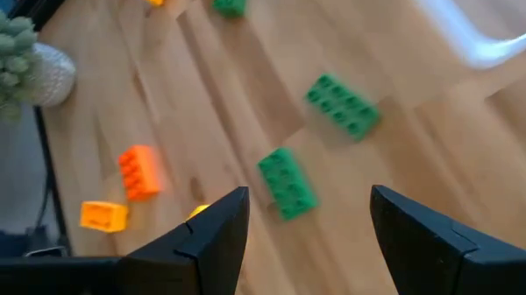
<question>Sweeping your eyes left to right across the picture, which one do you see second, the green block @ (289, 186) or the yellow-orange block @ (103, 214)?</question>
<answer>The green block.</answer>
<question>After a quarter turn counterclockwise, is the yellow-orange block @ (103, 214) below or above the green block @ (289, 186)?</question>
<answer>Below.</answer>
